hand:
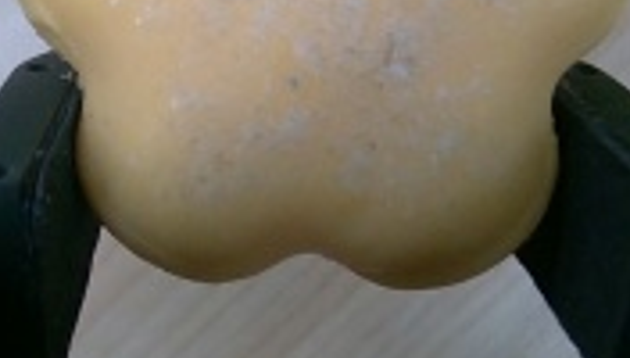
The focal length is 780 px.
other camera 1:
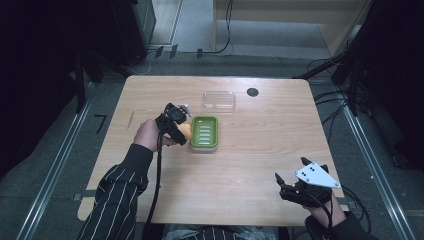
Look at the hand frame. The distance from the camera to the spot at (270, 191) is 7.9 cm.
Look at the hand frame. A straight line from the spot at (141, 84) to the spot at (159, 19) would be 0.7 cm long.
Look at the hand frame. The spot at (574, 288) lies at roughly 8.9 cm from the camera.
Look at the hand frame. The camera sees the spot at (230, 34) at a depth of 7.6 cm.
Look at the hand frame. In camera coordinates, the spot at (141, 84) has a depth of 7.7 cm.
